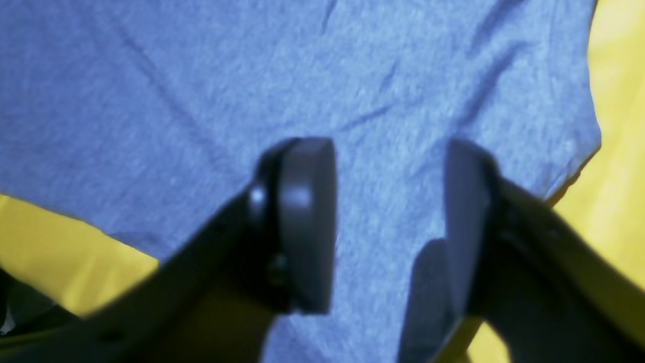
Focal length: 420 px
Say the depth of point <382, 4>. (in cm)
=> 24.7 centimetres
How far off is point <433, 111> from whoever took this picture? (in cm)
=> 22.7 centimetres
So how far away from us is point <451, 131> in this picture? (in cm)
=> 22.1 centimetres
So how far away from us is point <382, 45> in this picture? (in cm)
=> 24.4 centimetres
